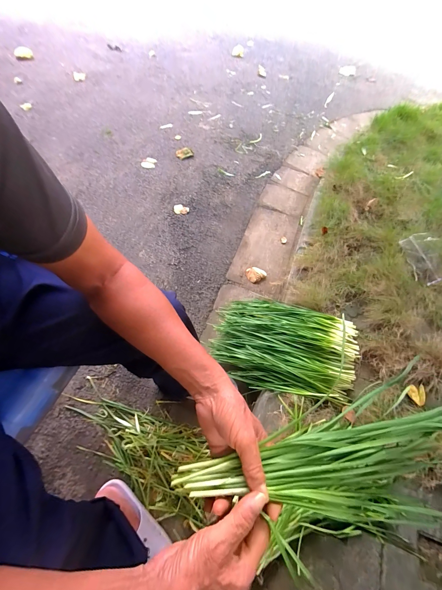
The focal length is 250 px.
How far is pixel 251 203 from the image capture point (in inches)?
48.94

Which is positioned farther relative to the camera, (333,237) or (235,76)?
(235,76)

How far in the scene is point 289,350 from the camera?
768 millimetres

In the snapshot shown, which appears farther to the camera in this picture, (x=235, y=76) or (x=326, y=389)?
(x=235, y=76)

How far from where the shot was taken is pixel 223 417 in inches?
11.83

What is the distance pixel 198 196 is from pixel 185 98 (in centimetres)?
93.4

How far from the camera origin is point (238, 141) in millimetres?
1445

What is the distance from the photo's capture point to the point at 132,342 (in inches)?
13.82

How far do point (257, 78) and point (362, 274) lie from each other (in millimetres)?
1910

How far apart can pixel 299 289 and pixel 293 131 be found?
4.169 feet

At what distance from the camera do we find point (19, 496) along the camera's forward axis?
0.331 meters

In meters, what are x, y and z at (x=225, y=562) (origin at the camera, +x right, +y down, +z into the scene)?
(0.005, 0.261, 0.240)

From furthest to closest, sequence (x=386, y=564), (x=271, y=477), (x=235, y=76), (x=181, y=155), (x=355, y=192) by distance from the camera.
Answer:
1. (x=235, y=76)
2. (x=181, y=155)
3. (x=355, y=192)
4. (x=386, y=564)
5. (x=271, y=477)

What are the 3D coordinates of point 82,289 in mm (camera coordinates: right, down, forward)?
(-192, -7, 339)

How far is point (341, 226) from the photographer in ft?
3.352

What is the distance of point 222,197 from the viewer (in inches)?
48.60

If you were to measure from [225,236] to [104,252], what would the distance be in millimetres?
865

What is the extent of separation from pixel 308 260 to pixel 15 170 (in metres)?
0.874

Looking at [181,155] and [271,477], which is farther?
[181,155]

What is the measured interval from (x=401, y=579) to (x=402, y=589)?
1.7 centimetres

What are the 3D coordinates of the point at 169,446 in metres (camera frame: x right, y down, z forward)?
(-0.147, 0.432, 0.703)

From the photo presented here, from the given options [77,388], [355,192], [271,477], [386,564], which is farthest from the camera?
[355,192]

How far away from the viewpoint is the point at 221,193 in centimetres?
124.7
